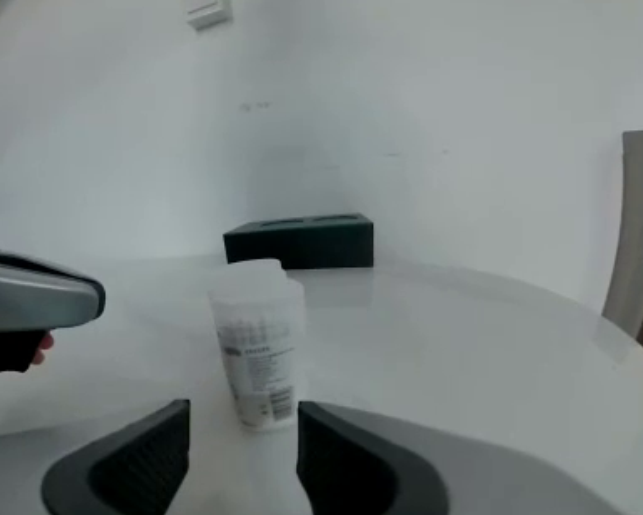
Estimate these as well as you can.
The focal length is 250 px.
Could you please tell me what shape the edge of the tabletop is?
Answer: The edge of the tabletop is curved.
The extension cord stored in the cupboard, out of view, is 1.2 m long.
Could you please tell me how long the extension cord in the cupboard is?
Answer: It is 1.2 m long.
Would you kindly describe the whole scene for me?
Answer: A white container with a printed label and a dark box stand on a glossy white table in front of a pale wall. Two black gripper fingers reach in from the bottom edge, and a grey and black object appears at the left with fingertips just visible beneath it. Part of a greyish-beige object can be seen at the right edge.
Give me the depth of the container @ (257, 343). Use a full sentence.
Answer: From the lens, the container @ (257, 343) is about 10.0 centimeters away.
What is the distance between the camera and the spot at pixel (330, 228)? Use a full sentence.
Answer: The range from the camera to the spot at pixel (330, 228) is 38.6 centimeters.
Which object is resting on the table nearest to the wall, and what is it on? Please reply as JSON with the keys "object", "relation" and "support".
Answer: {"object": "dark box", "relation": "on", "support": "white table"}
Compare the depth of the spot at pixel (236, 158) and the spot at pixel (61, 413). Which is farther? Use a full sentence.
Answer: Checking the spot at pixel (236, 158) against the spot at pixel (61, 413), the farther from the camera turns out to be the spot at pixel (236, 158).
